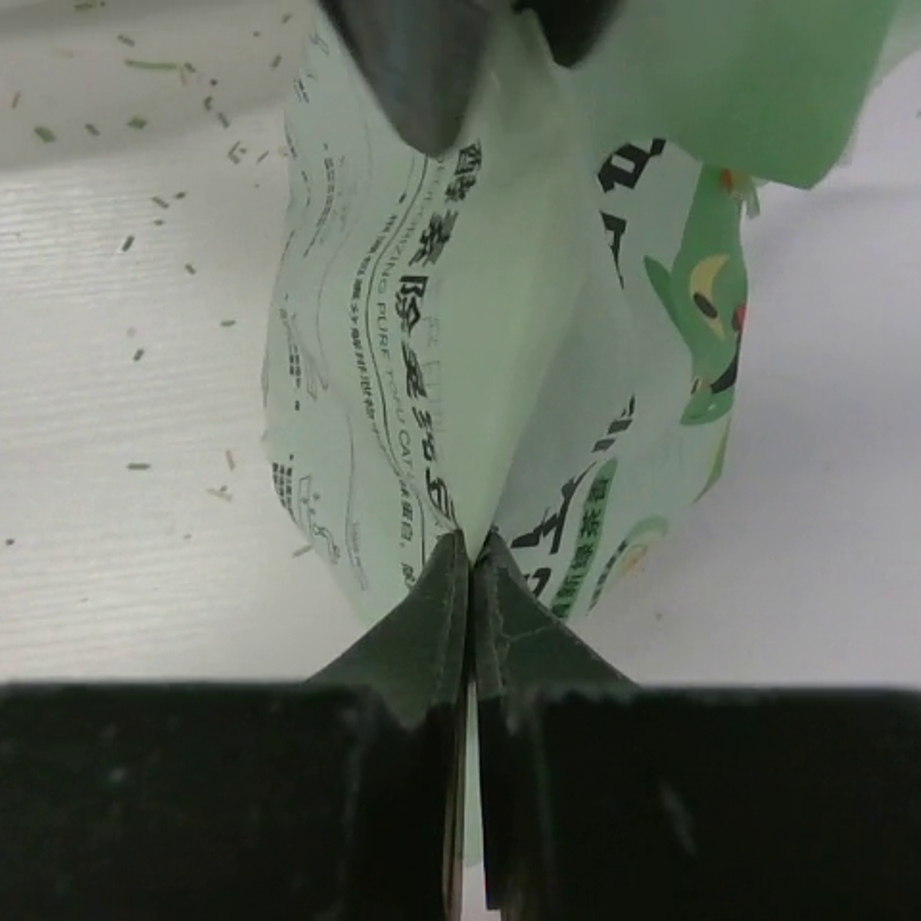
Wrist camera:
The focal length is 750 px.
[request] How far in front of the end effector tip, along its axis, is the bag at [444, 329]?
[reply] 1.8 cm
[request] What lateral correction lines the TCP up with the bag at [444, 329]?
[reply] Left by 0.5 cm
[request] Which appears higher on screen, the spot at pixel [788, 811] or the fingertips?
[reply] The fingertips
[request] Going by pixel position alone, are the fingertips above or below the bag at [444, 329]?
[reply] Below
